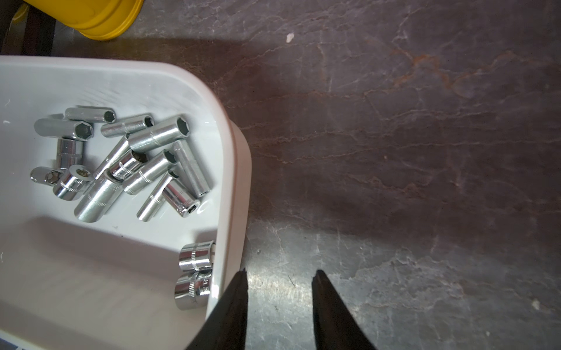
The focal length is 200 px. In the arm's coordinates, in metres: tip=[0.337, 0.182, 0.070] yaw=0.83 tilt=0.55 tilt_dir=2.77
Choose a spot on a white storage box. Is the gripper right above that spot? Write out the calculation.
White storage box: pixel (88, 278)
Going straight down, the gripper lands at: (294, 246)
Offset right in the picture ~ -0.178 m
Offset up in the picture ~ -0.035 m
Picture right, in the arm's axes = (cos(yaw), sin(yaw)) = (cos(0.83), sin(0.83)) = (0.675, 0.738)
Picture up, in the arm's axes = (-sin(yaw), cos(yaw)) = (-0.738, 0.675)
Move = offset right * picture right + offset up * picture up = -0.178 * (0.675, 0.738) + (-0.035) * (-0.738, 0.675) = (-0.094, -0.155) m
Target = tip + move = (0.337, 0.182) + (-0.094, -0.155) = (0.243, 0.027) m
Distance to move = sqrt((-0.094)**2 + (-0.155)**2) = 0.181 m
Lined up (within 0.02 m)? 0.181 >= 0.02, so no
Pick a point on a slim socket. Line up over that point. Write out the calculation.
Slim socket: pixel (172, 130)
Going straight down, the gripper lands at: (294, 246)
Offset right in the picture ~ -0.100 m
Offset up in the picture ~ 0.085 m
Picture right, in the arm's axes = (cos(yaw), sin(yaw)) = (cos(0.83), sin(0.83)) = (0.675, 0.738)
Picture up, in the arm's axes = (-sin(yaw), cos(yaw)) = (-0.738, 0.675)
Move = offset right * picture right + offset up * picture up = -0.100 * (0.675, 0.738) + 0.085 * (-0.738, 0.675) = (-0.130, -0.016) m
Target = tip + move = (0.337, 0.182) + (-0.130, -0.016) = (0.207, 0.166) m
Distance to move = sqrt((-0.130)**2 + (-0.016)**2) = 0.131 m
Lined up to begin with (within 0.02 m)? 0.131 >= 0.02, so no
